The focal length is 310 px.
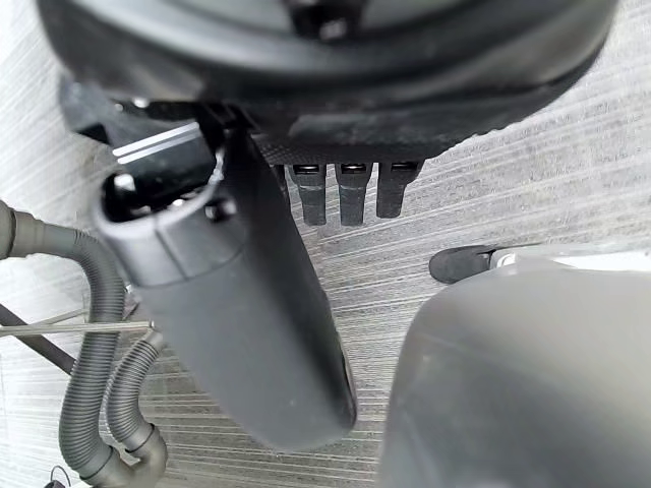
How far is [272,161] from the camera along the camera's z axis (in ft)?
0.281

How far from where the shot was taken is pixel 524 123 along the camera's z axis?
0.519 metres

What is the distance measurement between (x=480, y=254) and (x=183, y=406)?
82.8cm

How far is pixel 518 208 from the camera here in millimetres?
518

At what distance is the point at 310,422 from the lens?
0.214ft

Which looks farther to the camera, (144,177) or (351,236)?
(351,236)

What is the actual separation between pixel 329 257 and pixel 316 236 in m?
0.056

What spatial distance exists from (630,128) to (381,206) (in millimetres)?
544

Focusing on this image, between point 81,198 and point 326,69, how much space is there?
1.293m

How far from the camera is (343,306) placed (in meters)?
0.652

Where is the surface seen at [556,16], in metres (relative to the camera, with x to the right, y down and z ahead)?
(0.034, -0.035, 0.044)

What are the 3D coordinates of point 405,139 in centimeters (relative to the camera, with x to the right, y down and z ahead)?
(1.6, -2.4, 6.7)

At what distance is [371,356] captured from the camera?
625 millimetres

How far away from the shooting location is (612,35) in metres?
0.471

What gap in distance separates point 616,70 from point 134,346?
2.879 ft

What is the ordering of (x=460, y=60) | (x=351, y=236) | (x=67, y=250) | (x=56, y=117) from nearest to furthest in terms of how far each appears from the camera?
(x=460, y=60), (x=67, y=250), (x=351, y=236), (x=56, y=117)

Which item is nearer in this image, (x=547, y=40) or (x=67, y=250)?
(x=547, y=40)

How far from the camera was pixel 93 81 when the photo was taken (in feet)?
0.149

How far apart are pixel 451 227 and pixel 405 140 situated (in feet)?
1.753

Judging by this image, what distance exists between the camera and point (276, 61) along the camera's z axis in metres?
0.041

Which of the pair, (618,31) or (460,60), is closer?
(460,60)

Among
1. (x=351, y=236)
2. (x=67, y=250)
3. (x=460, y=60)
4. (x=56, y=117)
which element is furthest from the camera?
(x=56, y=117)

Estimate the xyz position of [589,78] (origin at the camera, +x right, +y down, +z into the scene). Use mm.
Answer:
(418, -274, 484)
